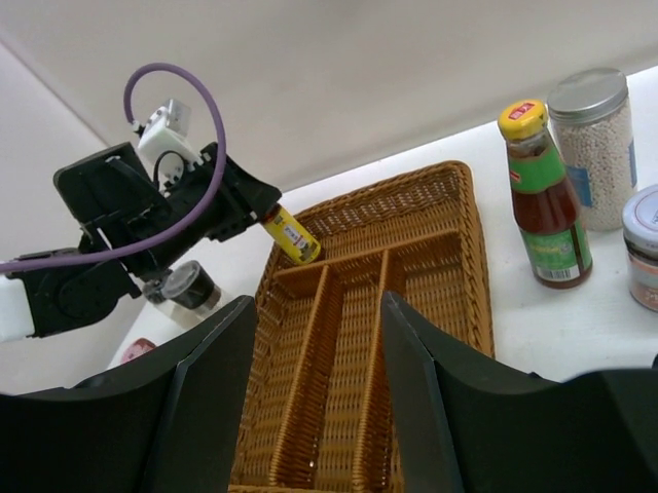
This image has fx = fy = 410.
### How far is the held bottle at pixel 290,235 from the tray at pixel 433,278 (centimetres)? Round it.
about 19 centimetres

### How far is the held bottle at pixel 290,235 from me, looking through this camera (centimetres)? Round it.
about 52 centimetres

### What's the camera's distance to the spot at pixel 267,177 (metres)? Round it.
about 0.87 metres

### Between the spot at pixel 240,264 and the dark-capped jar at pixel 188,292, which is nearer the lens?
the dark-capped jar at pixel 188,292

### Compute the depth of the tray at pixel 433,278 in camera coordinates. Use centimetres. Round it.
about 47 centimetres

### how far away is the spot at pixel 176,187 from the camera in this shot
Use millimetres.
about 415 millimetres

